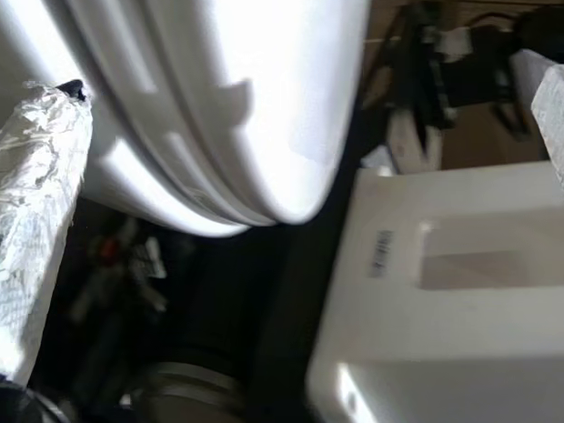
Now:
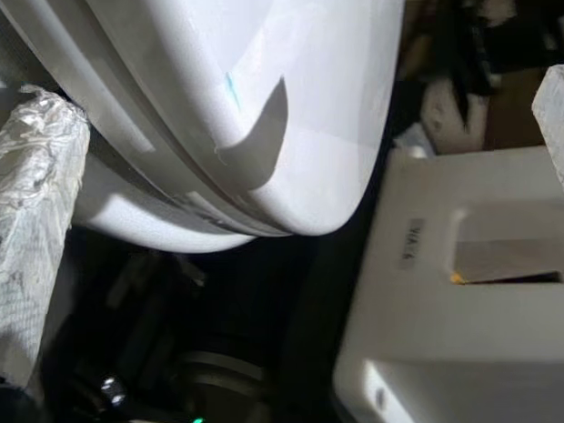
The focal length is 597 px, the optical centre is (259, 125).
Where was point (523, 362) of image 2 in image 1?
[490, 361]
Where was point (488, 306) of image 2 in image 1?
[455, 310]
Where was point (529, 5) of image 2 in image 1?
[483, 44]
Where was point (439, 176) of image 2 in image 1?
[406, 192]
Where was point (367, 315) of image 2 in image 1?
[340, 320]
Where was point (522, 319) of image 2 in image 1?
[488, 322]
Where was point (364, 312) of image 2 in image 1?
[337, 317]
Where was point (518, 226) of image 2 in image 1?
[481, 240]
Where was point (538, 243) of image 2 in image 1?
[499, 256]
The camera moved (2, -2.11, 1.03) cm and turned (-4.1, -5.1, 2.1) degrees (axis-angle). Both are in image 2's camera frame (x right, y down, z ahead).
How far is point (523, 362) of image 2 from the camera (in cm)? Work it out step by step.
Same point in image 1: (490, 361)
Lens distortion: small
With the camera's turn undone = (490, 361) rotated by (4.1, 5.1, -2.1) degrees = (555, 312)
Disparity in y = 312 − 362 = -50 px
Pixels from centre = 312 − 125 = 187 px
Depth = (focal length × move down − pixels from centre × move ahead) ÷ disparity = (597 × (-2.11) − 187 × 1.03) ÷ (-50) = (-1259.67 − 192.61) ÷ (-50) = -1452.28 ÷ (-50) = 29.0 cm
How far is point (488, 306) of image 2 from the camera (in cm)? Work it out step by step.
Same point in image 1: (455, 310)
Lens distortion: small
With the camera's turn undone = (455, 310) rotated by (4.1, 5.1, -2.1) degrees = (517, 261)
Disparity in y = 261 − 306 = -45 px
Pixels from centre = 261 − 125 = 136 px
Depth = (focal length × move down − pixels from centre × move ahead) ÷ disparity = (597 × (-2.11) − 136 × 1.03) ÷ (-45) = (-1259.67 − 140.08) ÷ (-45) = -1399.75 ÷ (-45) = 31.1 cm
